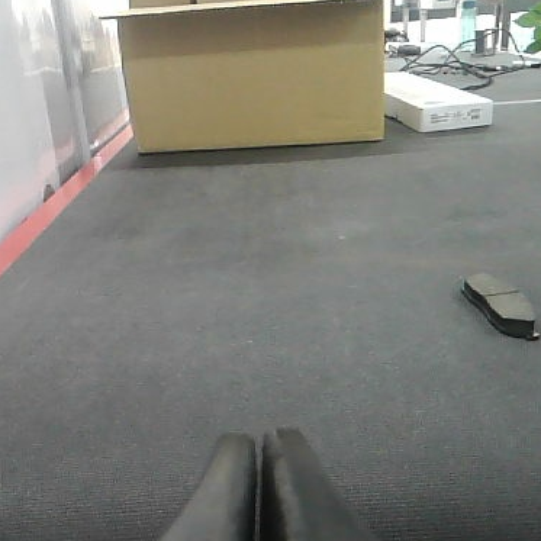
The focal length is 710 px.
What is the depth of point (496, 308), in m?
0.575
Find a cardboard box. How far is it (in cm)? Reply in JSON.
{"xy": [280, 71], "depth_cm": 125.6}
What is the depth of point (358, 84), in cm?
126.2
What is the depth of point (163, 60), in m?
1.256
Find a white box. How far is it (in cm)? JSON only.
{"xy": [422, 103], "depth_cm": 137.8}
